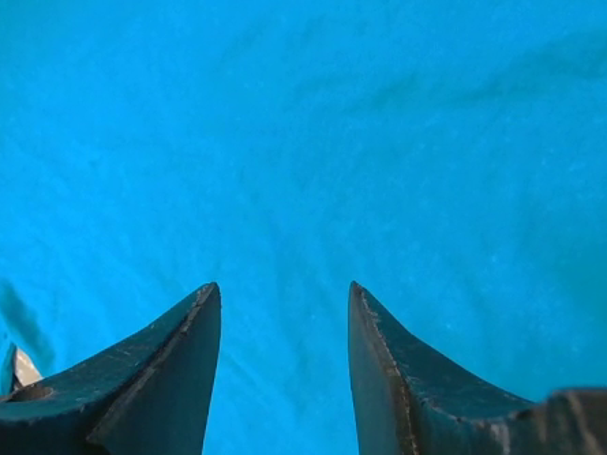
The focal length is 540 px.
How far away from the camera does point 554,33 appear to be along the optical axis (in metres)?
0.22

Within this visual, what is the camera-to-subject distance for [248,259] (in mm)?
302

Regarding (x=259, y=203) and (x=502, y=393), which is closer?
(x=502, y=393)

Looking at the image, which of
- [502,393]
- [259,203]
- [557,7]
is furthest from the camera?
[259,203]

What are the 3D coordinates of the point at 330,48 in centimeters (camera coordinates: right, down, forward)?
(1.3, -8.8, 26.4)

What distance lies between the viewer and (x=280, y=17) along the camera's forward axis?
276 mm

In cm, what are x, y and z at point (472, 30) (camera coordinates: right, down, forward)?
(7.3, -8.5, 23.2)

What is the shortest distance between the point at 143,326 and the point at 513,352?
0.738ft

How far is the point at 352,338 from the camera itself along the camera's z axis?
0.13 m

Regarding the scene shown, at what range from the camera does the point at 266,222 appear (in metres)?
0.29

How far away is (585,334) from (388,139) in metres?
0.12

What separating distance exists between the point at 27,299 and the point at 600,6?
404 mm

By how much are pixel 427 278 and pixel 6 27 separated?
0.34 meters

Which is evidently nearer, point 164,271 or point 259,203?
point 259,203

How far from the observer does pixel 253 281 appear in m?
0.30

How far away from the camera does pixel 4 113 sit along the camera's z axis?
0.39 m

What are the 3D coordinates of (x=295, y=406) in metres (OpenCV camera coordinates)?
(-0.005, 0.100, 0.299)

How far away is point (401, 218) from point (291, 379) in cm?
11.2

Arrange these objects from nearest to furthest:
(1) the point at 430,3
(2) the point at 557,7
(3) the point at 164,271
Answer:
(2) the point at 557,7 → (1) the point at 430,3 → (3) the point at 164,271

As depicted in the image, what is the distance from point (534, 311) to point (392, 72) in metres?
0.12

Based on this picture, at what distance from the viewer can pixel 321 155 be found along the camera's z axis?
0.898 ft

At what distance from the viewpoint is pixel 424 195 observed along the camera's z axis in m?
0.25

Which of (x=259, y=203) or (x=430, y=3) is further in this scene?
(x=259, y=203)
